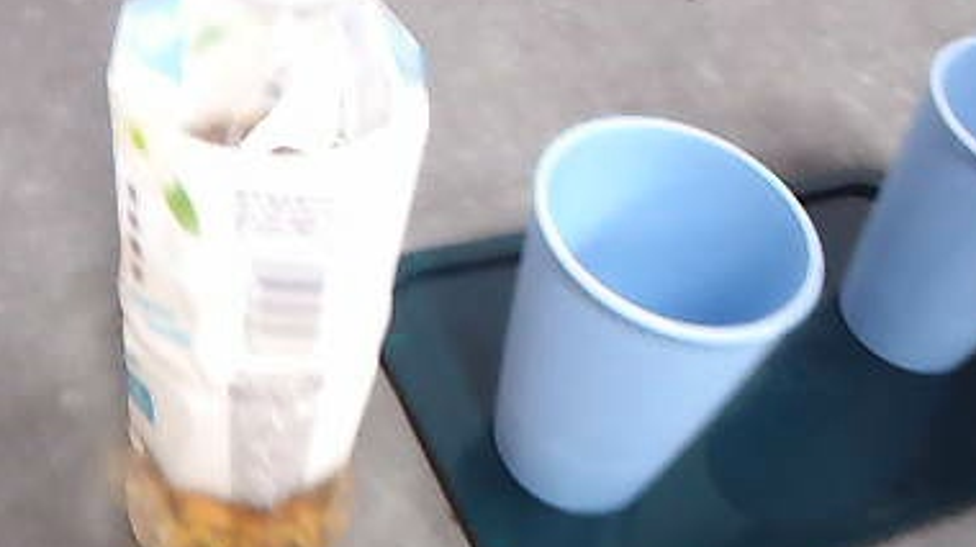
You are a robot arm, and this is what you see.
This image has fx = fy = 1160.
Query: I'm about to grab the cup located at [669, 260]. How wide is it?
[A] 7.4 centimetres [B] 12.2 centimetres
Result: A
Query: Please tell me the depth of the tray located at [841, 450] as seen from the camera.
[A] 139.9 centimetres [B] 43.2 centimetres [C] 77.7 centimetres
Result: B
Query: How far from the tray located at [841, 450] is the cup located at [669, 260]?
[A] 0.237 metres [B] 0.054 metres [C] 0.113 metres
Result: C
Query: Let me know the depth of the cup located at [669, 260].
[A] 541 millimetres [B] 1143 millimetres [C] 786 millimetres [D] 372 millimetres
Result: D
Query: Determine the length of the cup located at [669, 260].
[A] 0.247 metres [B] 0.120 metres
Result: B
